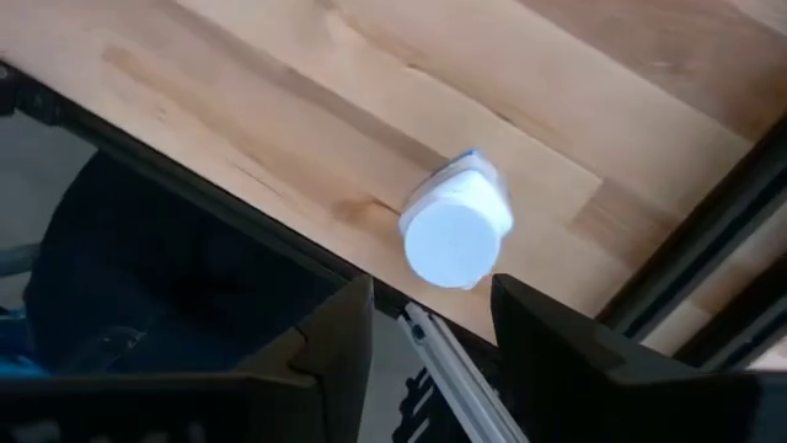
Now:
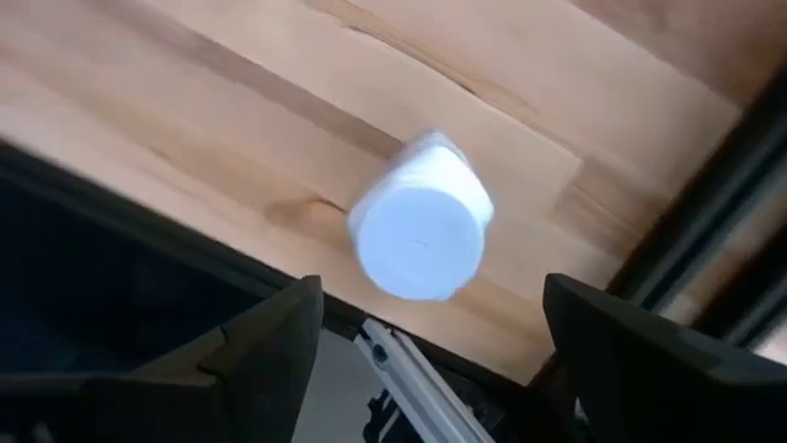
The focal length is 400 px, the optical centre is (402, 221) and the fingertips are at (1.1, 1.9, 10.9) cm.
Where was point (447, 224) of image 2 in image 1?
[473, 235]
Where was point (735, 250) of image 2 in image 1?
[742, 266]
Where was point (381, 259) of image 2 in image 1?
[420, 255]
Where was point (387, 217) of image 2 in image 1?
[429, 225]
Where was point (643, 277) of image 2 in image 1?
[652, 284]
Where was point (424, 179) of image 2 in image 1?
[459, 196]
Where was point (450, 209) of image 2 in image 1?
[476, 224]
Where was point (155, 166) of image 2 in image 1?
[249, 168]
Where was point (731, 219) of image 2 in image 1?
[733, 239]
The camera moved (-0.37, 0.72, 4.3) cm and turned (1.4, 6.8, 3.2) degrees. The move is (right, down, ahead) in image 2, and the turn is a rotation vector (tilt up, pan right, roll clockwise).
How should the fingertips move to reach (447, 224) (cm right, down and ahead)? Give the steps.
In image 1: (473, 235)
Lens distortion: small
Without the rotation = (473, 235) rotated by (-1.4, -6.8, -3.2) degrees = (426, 242)
Parallax in x = 426 − 447 = -21 px
Pixels from centre = 426 − 402 = 24 px
Depth = (focal length × move right − pixels from centre × move ahead) ÷ parallax = (400 × (-0.37) − 24 × 4.3) ÷ (-21) = (-148 − 103.2) ÷ (-21) = -251.2 ÷ (-21) = 12.0 cm
Right of the camera = (x − centre x) × depth ÷ focal length = (447 − 402) × 12.0 ÷ 400 = 1.4 cm
Down from the camera = (y − centre y) × depth ÷ focal length = (224 − 221) × 12.0 ÷ 400 = 0.1 cm
Offset = (right, down, depth) − fingertips = (1.4, 0.1, 12.0) − (1.1, 1.9, 10.9) = (0.3, -1.8, 1.1) cm
Between the fingers? no
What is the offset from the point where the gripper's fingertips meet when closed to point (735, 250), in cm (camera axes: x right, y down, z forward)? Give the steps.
In image 1: (742, 266)
Lens distortion: small
Without the rotation = (742, 266) rotated by (-1.4, -6.8, -3.2) degrees = (670, 255)
Parallax in x = 670 − 735 = -65 px
Pixels from centre = 670 − 402 = 268 px
Depth = (focal length × move right − pixels from centre × move ahead) ÷ parallax = (400 × (-0.37) − 268 × 4.3) ÷ (-65) = (-148 − 1152.4) ÷ (-65) = -1300.4 ÷ (-65) = 20.0 cm
Right of the camera ≈ 16.9 cm
Down from the camera ≈ 1.5 cm
Offset = (right, down, depth) − fingertips = (16.9, 1.5, 20.0) − (1.1, 1.9, 10.9) = (15.8, -0.4, 9.1) cm
Between the fingers? no
